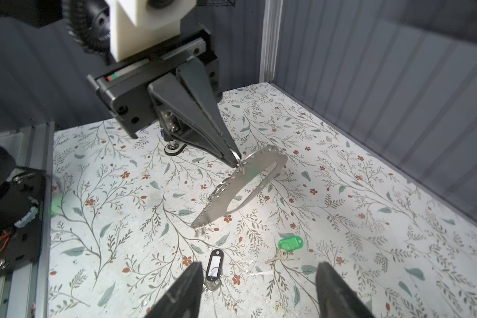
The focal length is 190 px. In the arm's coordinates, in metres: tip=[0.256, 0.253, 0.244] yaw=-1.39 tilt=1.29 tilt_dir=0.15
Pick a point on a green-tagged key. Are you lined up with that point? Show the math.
Green-tagged key: pixel (291, 243)
Where the gripper would land, going straight down: below the picture
Error right in the picture ~ 0.084 m
Error up in the picture ~ 0.127 m
Picture right, in the arm's axes = (cos(yaw), sin(yaw)) = (cos(-1.39), sin(-1.39)) = (0.180, -0.984)
Picture up, in the arm's axes = (-sin(yaw), cos(yaw)) = (0.984, 0.180)
Move = error right * picture right + error up * picture up = 0.084 * (0.180, -0.984) + 0.127 * (0.984, 0.180) = (0.140, -0.060) m
Target = tip + move = (0.256, 0.253) + (0.140, -0.060) = (0.396, 0.193) m
Length of the move = sqrt(0.140**2 + (-0.060)**2) = 0.152 m
Lined up (within 0.02 m)? 0.152 >= 0.02, so no
